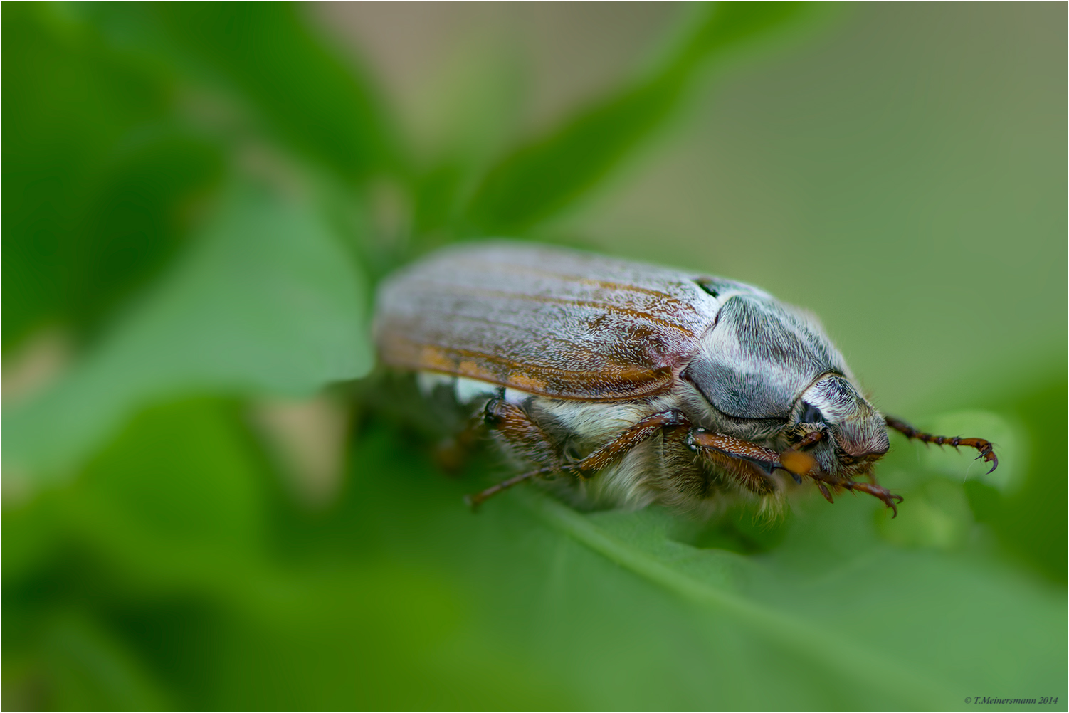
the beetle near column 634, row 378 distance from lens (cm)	4.0
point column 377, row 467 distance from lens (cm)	4.0
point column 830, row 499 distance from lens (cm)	3.6
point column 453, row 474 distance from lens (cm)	4.1
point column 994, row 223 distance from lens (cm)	5.0
